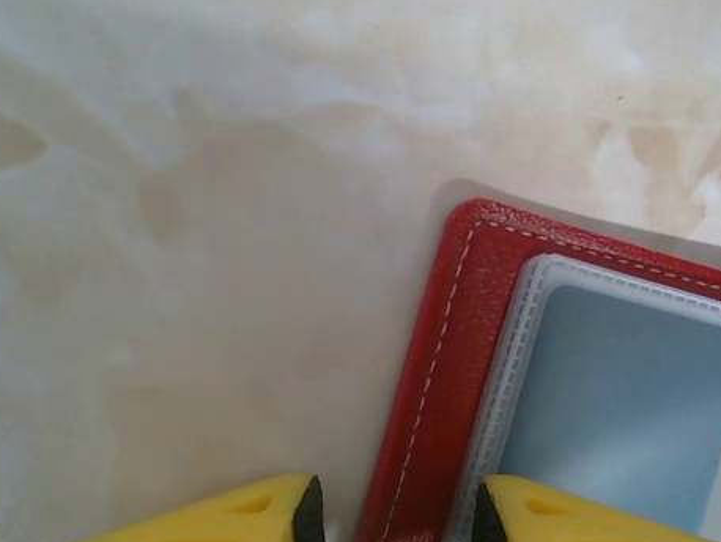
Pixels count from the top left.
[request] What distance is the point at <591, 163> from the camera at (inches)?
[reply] 3.8
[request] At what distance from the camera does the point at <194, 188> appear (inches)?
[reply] 3.3
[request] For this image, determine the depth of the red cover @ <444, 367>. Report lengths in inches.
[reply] 3.7
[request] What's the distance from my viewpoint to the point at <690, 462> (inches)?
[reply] 4.0
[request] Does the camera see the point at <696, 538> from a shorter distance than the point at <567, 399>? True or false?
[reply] true
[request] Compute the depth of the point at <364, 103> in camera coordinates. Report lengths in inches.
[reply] 3.4
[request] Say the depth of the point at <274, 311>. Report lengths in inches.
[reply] 3.5
